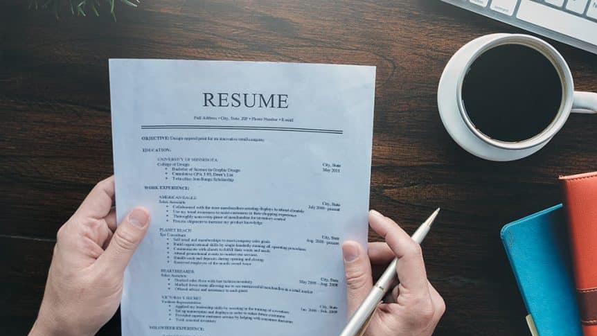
The coffee cup near (508, 95) appears at a camera distance of 53 centimetres.
The white ceramic cup near (469, 128) appears at a camera distance of 51 centimetres.
The white paper document appears at a camera distance of 58 centimetres.
